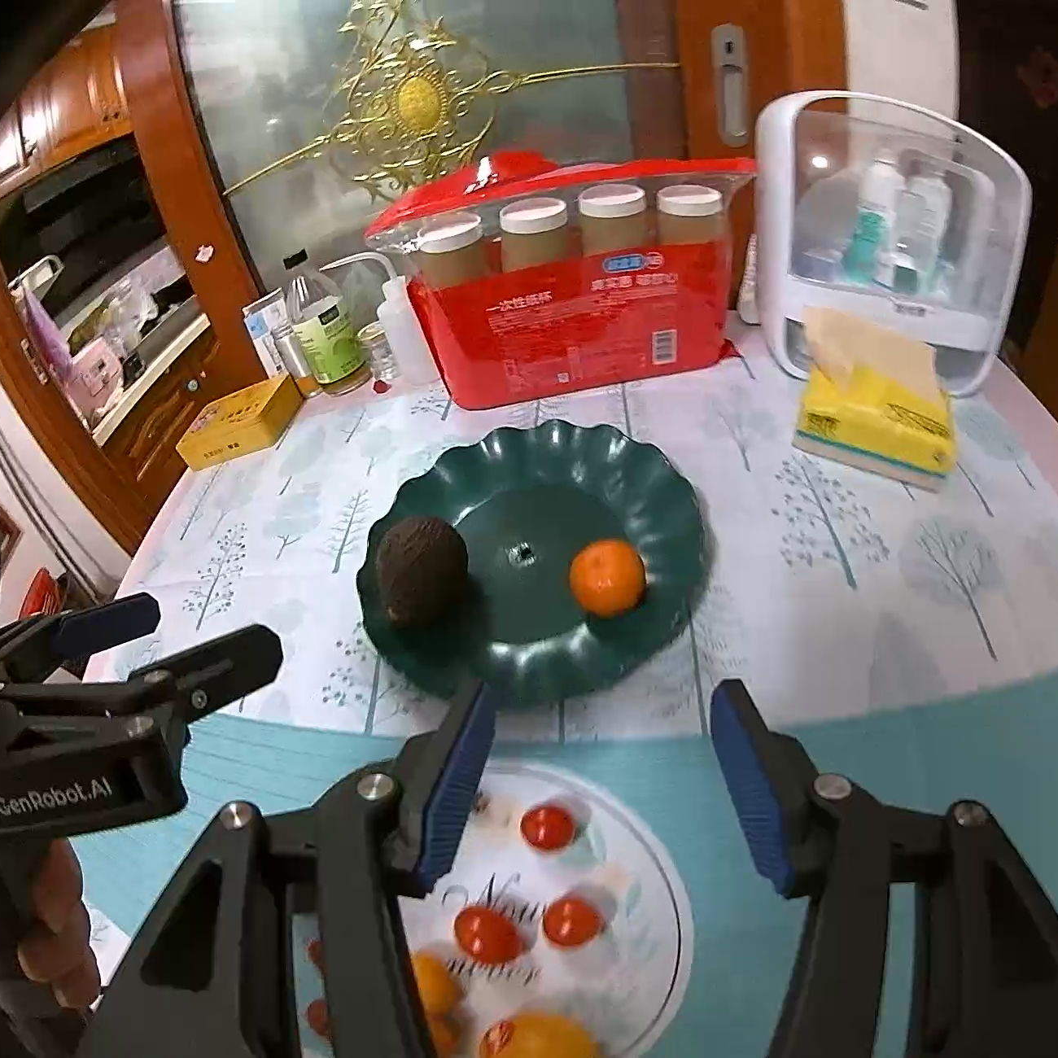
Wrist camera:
**Question:** If a laser dot intended for the dark avocado fell on the larger yellow-orange fruit at pixel (606, 574), would the dot be off to the right or left of where it should be?
**Answer:** right

**Question:** In image coordinates where x increases rightward, what sign, positive or negative, does the horizontal displacement from the larger yellow-orange fruit at pixel (606, 574) to the dark avocado have?
**Answer:** negative

